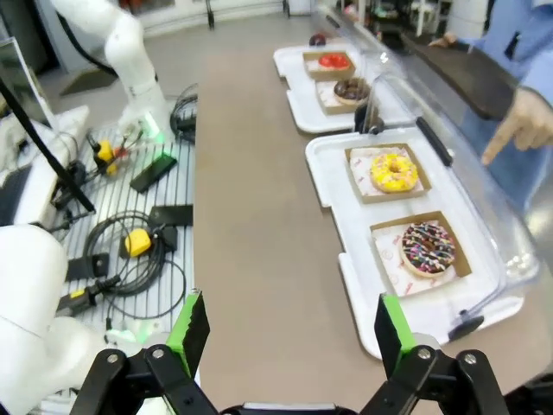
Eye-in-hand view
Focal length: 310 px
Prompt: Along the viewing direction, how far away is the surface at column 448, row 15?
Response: Roughly 260.1 cm.

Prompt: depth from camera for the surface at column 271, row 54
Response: Around 97.1 cm.

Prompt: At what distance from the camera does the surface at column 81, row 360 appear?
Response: Approximately 33.8 cm.

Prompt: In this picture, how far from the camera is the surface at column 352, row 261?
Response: 49.8 cm.

